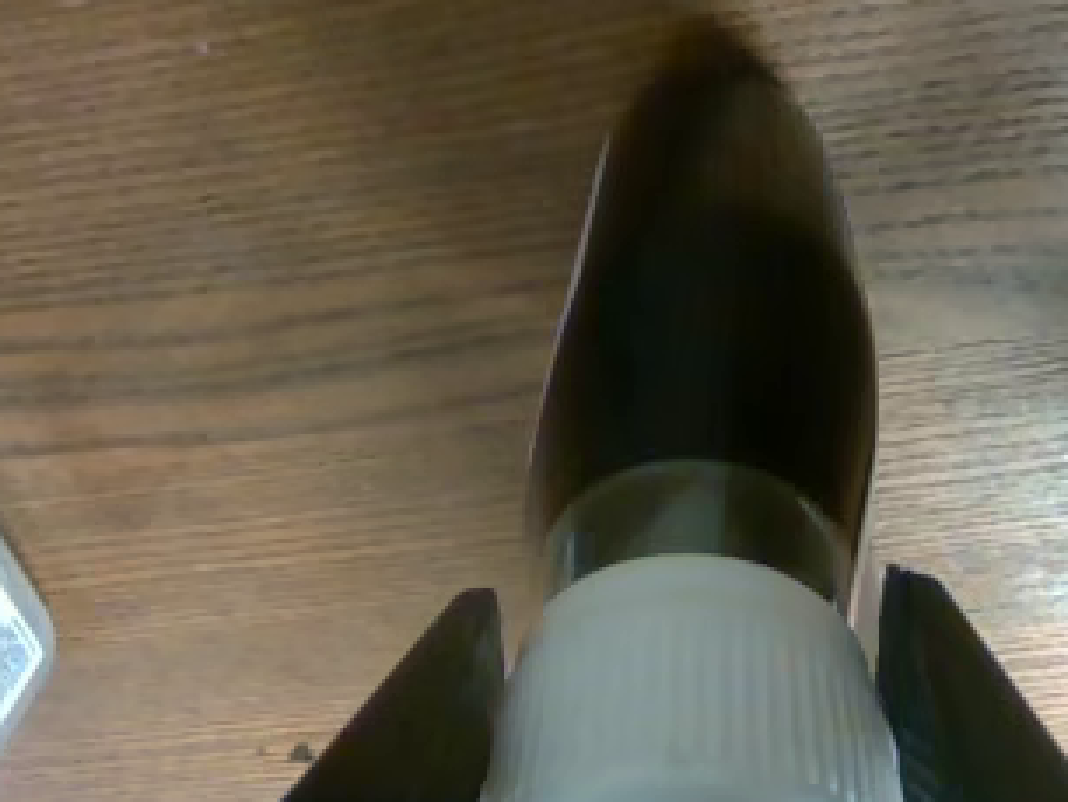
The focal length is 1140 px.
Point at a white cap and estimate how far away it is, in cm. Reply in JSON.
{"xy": [698, 747], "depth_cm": 7.2}
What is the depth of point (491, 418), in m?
0.191
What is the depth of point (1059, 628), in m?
0.206
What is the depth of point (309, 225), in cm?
17.7
